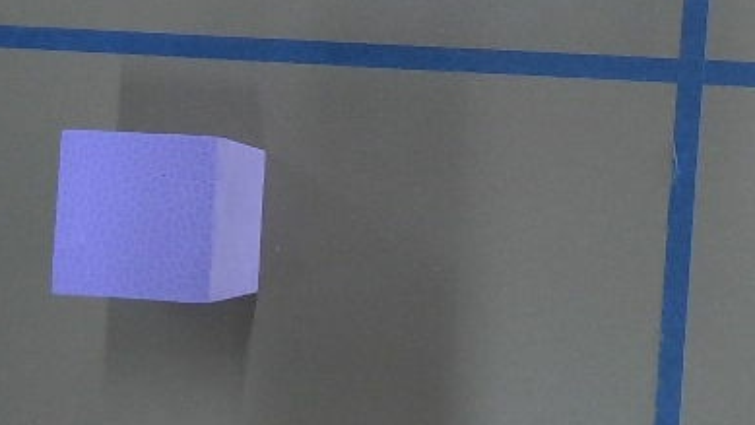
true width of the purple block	7.9 cm
